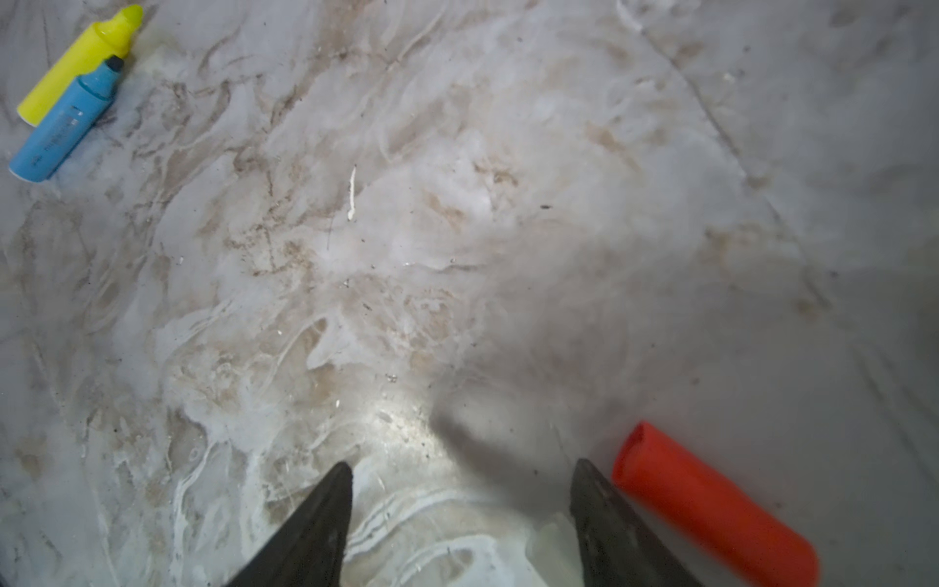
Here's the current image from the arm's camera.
(1) how far in front of the tool tip is the yellow pen at (x=76, y=66), along the approach
Solution: 14.9 centimeters
(2) Move the jaws to point at the yellow pen at (x=76, y=66): how far each way?
Solution: 21.4 centimeters to the left, then 11.0 centimeters up
(3) To grab the red-orange cap at (x=712, y=507), do I steer left or right?
Solution: Right
(4) How far into the scene is the red-orange cap at (x=712, y=507), counting from the camera?
Solution: 7.7 centimeters
